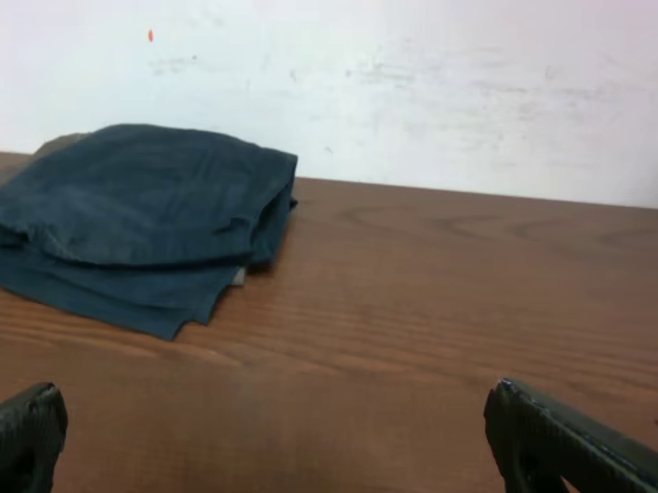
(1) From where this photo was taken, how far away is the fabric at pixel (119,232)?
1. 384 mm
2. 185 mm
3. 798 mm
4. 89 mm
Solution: 1.
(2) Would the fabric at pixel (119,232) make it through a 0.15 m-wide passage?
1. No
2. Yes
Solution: 1.
